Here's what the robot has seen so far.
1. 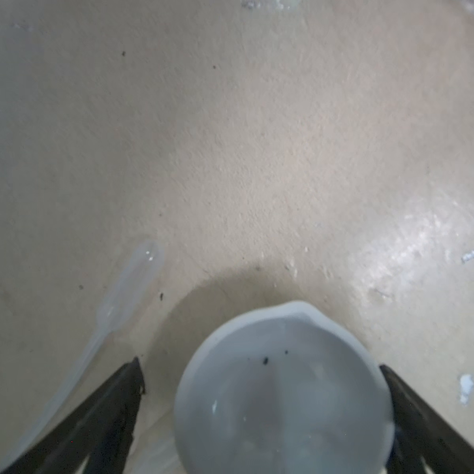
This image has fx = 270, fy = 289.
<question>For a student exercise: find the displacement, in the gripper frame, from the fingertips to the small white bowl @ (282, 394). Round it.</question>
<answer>right 1 centimetre, down 1 centimetre and back 0 centimetres</answer>
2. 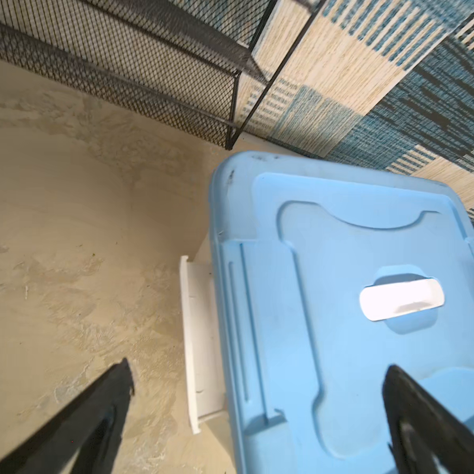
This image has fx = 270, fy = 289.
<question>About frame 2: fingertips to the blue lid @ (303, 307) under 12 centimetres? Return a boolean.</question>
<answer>true</answer>
